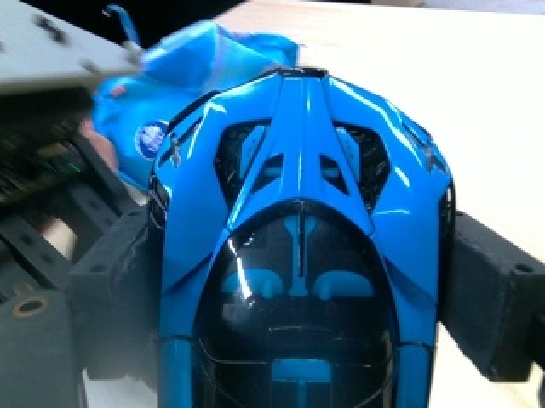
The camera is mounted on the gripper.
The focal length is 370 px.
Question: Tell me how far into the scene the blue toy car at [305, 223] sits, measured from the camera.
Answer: 7.0 centimetres.

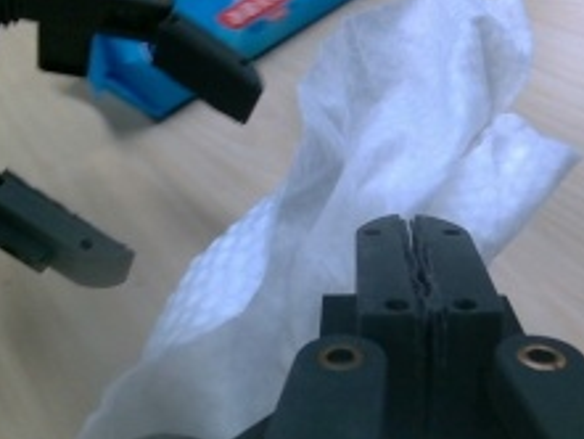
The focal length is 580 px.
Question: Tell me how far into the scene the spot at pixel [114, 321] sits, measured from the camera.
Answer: 25.8 centimetres.

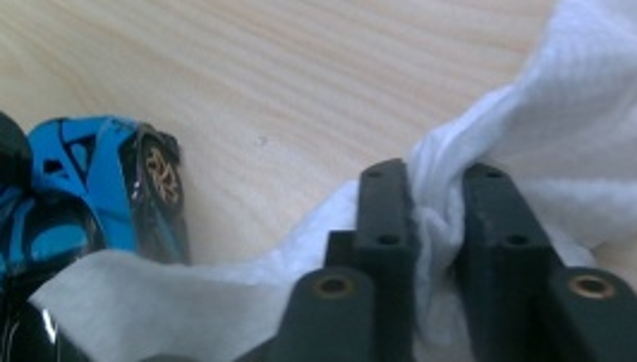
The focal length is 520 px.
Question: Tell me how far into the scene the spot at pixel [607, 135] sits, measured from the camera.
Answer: 10.4 centimetres.

